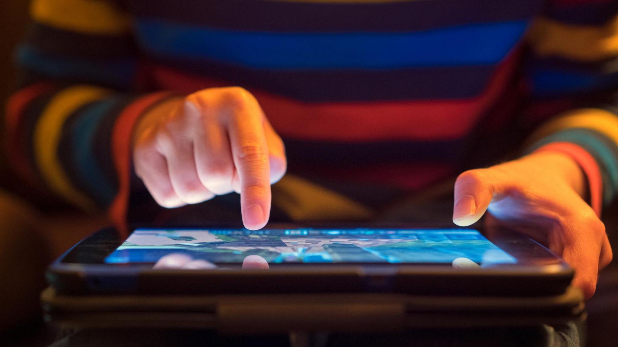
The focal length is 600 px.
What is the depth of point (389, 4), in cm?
44.3
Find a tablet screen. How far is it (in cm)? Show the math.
Position in the image: (312, 247)
Edge pixels: (111, 253), (513, 259)
Apparent span = sqrt((513 - 111)**2 + (259 - 253)**2) = 402 px
Real span ~ 21.4 cm
Distance from the camera = focal length * real span / apparent span = 600 * 21.4 / 402 = 31.9 cm
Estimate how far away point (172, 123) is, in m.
0.365
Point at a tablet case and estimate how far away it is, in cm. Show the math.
Position in the image: (312, 312)
Edge pixels: (45, 312), (583, 312)
Apparent span = 583 - 45 = 538 px
Real span ~ 23.9 cm
Distance from the camera = focal length * real span / apparent span = 600 * 23.9 / 538 = 26.7 cm
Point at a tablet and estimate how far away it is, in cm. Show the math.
Position in the image: (314, 262)
Edge pixels: (55, 262), (570, 269)
Apparent span = sqrt((570 - 55)**2 + (269 - 262)**2) = 515 px
Real span ~ 24.5 cm
Distance from the camera = focal length * real span / apparent span = 600 * 24.5 / 515 = 28.5 cm
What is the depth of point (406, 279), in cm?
27.1
